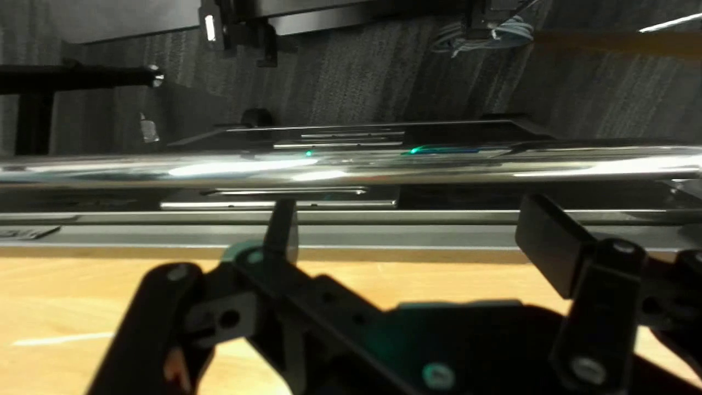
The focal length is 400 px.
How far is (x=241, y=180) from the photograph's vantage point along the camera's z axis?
0.215m

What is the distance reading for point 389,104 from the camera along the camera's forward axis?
3.291 feet

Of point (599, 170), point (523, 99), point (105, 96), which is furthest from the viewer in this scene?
point (105, 96)

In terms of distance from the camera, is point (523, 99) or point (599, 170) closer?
point (599, 170)

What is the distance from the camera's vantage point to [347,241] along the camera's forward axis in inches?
9.56

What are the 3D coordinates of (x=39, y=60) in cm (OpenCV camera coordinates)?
(-86.2, -38.6, 111.8)

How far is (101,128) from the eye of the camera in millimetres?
1154

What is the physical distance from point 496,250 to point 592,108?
2.877 feet

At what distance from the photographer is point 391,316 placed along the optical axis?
7.9 centimetres

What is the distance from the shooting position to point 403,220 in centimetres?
24.5

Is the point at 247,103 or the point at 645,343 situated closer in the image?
the point at 645,343

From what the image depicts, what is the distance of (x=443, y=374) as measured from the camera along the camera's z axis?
67 mm

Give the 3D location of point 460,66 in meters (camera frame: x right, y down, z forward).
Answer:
(0.261, -0.314, 0.952)

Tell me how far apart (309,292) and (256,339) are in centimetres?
3.6

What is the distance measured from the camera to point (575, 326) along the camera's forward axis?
0.252ft

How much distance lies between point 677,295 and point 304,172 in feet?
0.510

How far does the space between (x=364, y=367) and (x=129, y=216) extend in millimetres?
249

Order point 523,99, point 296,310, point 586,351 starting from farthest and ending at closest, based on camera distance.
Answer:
1. point 523,99
2. point 296,310
3. point 586,351

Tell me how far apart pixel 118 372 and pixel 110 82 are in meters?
1.030

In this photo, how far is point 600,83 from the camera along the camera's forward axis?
2.986 ft

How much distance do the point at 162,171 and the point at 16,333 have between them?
215 millimetres

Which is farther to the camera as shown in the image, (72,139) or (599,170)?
(72,139)

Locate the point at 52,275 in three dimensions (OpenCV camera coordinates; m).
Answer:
(-0.214, 0.055, 0.290)
